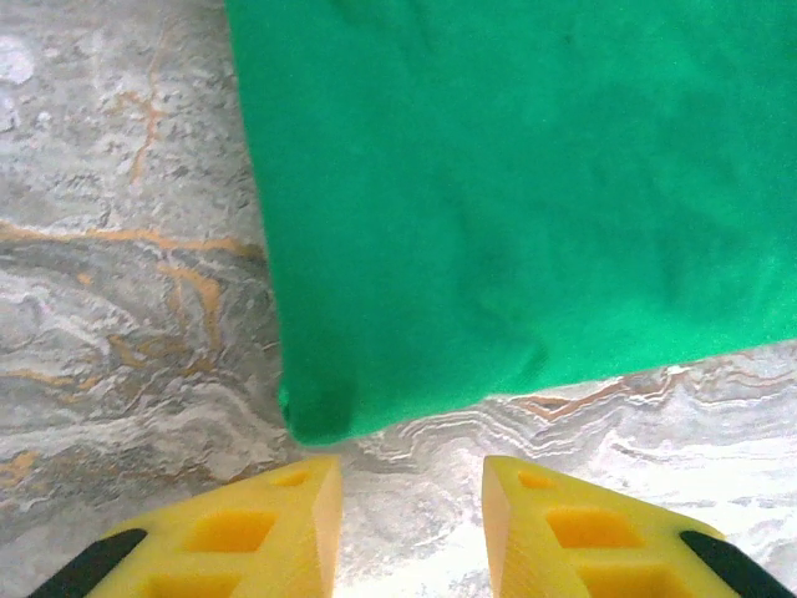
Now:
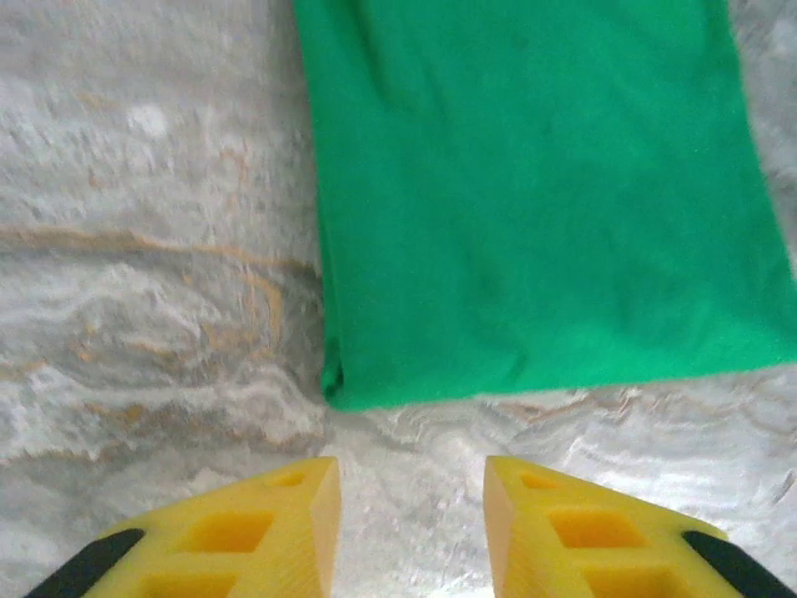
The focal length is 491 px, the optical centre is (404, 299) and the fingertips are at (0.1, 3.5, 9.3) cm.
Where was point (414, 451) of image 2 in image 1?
[407, 469]
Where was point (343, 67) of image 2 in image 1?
out of view
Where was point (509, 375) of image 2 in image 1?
[522, 376]
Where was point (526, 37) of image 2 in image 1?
out of view
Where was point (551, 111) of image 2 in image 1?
[572, 14]
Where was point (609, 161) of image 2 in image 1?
[648, 81]
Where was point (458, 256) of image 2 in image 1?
[448, 224]
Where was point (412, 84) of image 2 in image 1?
out of view
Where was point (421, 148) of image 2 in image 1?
[392, 77]
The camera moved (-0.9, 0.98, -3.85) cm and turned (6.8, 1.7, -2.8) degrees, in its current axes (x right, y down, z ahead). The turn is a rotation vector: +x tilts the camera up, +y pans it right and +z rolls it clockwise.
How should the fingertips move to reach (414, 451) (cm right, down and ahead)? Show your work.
In image 1: (407, 469)
Lens distortion: small
Corrected for the turn = (407, 469) rotated by (-6.8, -1.7, 2.8) degrees = (382, 537)
Shift in y = 537 - 451 = 86 px
Pixels from centre = 537 - 299 = 238 px
Depth = (focal length * move down - pixels from centre * move ahead) / shift = (491 * 0.98 - 238 * (-3.85)) / 86 = (481.18 - (-916.3)) / 86 = 1397.48 / 86 = 16.2 cm
Right of the camera = (x - centre x) * depth / focal length = (414 - 404) * 16.2 / 491 = 0.3 cm
Down from the camera = (y - centre y) * depth / focal length = (451 - 299) * 16.2 / 491 = 5.0 cm
Offset = (right, down, depth) - fingertips = (0.3, 5.0, 16.2) - (0.1, 3.5, 9.3) = (0.2, 1.5, 6.9) cm
Is that point where the fingertips would close? no
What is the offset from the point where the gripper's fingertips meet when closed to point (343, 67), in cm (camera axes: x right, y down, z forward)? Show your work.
In image 1: out of view, so can't triangulate
Depth by eye ~ 15.8 cm
Right of the camera = (x - centre x) * depth / focal length = (343 - 404) * 15.8 / 491 = -2.0 cm
Down from the camera = (y - centre y) * depth / focal length = (67 - 299) * 15.8 / 491 = -7.5 cm
Offset = (right, down, depth) - fingertips = (-2.0, -7.5, 15.8) - (0.1, 3.5, 9.3) = (-2.1, -11.0, 6.5) cm
Is that point where the fingertips would close? no
